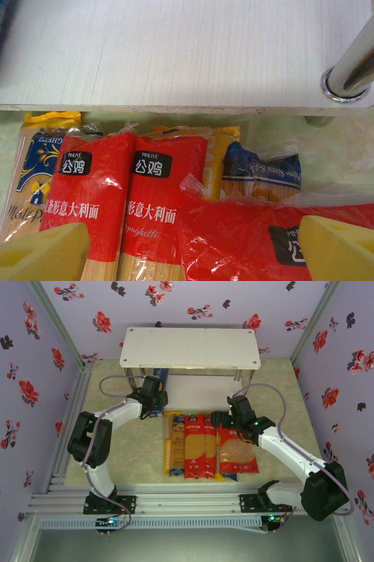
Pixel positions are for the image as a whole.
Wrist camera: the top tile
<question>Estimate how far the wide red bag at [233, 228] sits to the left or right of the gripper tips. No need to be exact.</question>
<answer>3 centimeters right, more or less.</answer>
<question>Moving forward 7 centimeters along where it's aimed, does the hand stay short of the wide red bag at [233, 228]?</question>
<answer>no</answer>
